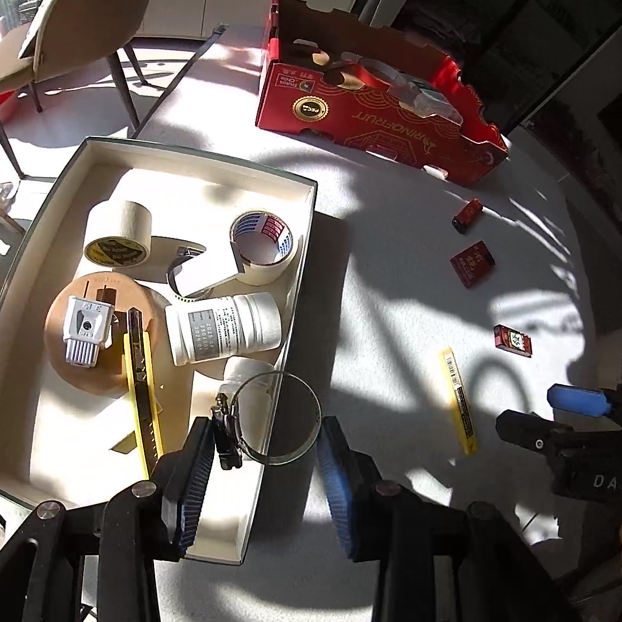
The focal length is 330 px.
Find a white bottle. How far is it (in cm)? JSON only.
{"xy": [225, 330], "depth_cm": 19.4}
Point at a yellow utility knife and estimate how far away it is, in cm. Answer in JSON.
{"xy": [142, 397], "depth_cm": 19.4}
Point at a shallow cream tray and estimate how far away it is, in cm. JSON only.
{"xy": [145, 156], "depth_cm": 23.5}
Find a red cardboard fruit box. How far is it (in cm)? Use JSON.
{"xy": [380, 118], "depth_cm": 25.9}
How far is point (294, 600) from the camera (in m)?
0.202
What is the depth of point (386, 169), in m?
0.313
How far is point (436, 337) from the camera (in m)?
0.276
